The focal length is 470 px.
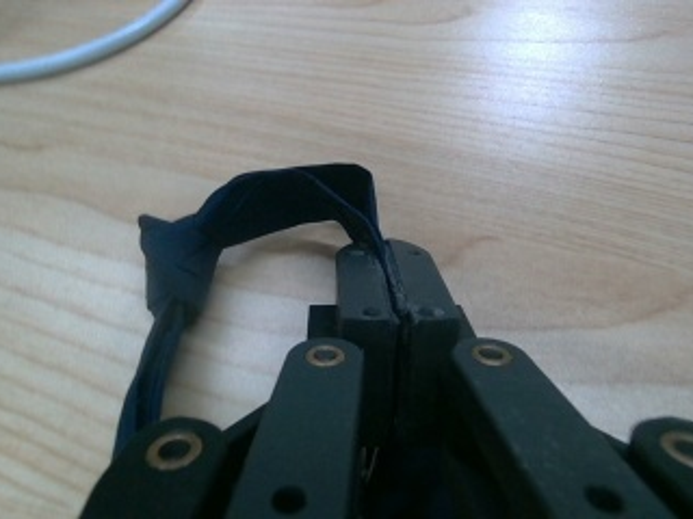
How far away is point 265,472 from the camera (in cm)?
5.0

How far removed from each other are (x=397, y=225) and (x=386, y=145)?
0.095 feet

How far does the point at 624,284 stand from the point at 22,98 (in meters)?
0.191

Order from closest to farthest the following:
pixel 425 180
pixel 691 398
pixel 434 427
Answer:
1. pixel 434 427
2. pixel 691 398
3. pixel 425 180

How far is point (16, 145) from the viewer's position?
0.145 m

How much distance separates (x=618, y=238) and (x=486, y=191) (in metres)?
0.035

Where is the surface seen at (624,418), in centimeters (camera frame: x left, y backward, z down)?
(-5.9, -10.0, 3.4)

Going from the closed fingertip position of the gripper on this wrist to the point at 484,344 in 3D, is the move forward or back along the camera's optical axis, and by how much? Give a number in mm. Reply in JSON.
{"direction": "back", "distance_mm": 38}

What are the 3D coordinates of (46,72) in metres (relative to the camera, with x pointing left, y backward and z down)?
(0.103, -0.158, -0.064)

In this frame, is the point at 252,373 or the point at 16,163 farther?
the point at 16,163

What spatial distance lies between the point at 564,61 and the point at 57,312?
16.7cm

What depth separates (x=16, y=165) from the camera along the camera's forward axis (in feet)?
0.464

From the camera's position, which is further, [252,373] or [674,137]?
[674,137]

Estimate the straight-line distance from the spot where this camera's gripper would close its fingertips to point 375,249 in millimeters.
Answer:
19

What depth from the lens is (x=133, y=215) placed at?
130 mm

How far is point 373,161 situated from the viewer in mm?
136

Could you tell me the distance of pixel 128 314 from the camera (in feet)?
0.380

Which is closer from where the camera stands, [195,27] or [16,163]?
[16,163]

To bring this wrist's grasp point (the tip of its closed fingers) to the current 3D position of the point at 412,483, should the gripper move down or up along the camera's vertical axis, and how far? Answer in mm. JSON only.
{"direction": "down", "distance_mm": 32}

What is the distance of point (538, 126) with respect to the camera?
0.459 ft

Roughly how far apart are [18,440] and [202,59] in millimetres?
126

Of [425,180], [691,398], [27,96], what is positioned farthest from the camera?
[27,96]

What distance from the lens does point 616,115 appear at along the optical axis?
0.141m

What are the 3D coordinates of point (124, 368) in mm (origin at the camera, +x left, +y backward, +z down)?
(52, -109, 26)

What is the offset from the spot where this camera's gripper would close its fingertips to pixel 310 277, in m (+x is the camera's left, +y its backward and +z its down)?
(0.016, -0.003, -0.002)

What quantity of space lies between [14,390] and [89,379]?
18 millimetres

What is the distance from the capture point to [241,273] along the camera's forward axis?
116mm
